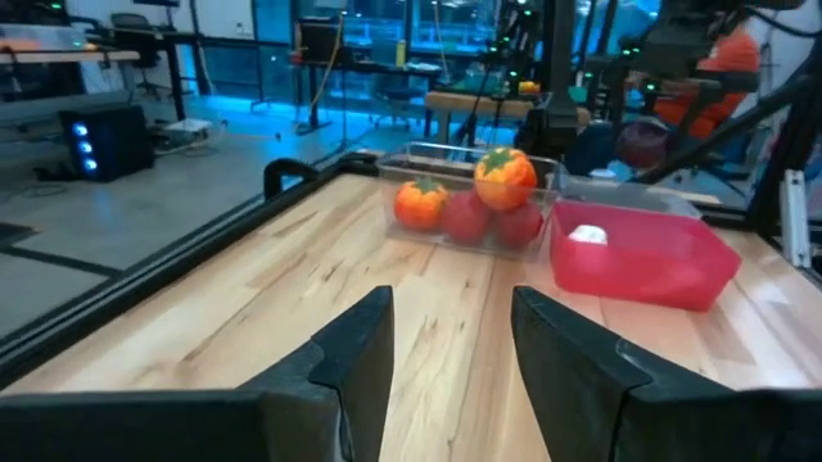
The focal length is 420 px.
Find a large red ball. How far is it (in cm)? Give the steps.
Pixel: (466, 213)
Edge pixels: (448, 201), (483, 235)
Span in pixels = √((483 − 448)² + (235 − 201)²) = 49 px
Physical span ≈ 6.2 cm
Distance from the camera = focal length × physical span ÷ span in pixels = 420 × 6.2 ÷ 49 = 53.1 cm
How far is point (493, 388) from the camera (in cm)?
33.5
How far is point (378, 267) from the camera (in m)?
0.497
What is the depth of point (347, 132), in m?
4.514
